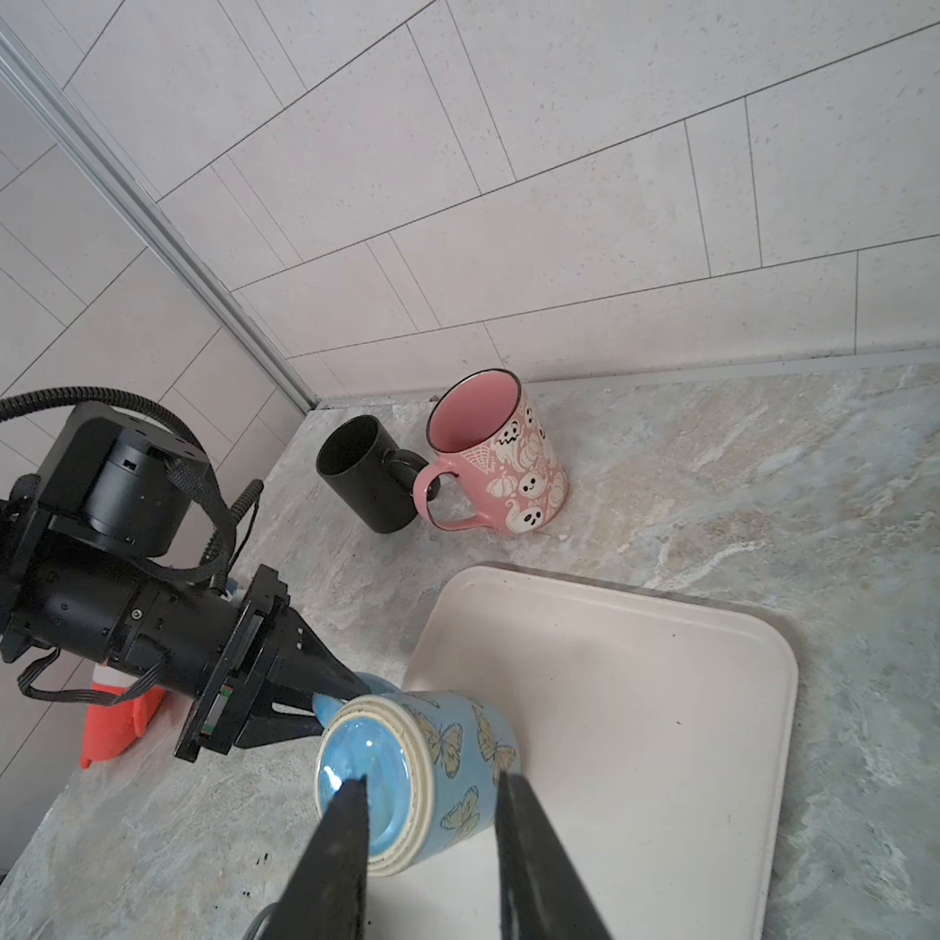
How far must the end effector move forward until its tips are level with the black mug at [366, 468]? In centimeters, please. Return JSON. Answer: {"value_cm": 42.1}
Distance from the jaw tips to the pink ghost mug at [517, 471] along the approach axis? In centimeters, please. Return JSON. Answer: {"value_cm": 33.5}
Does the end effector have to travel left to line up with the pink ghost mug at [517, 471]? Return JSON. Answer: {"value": false}
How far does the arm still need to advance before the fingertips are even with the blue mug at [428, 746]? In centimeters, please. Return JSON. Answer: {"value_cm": 12.6}
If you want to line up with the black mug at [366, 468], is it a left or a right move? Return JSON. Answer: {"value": "left"}
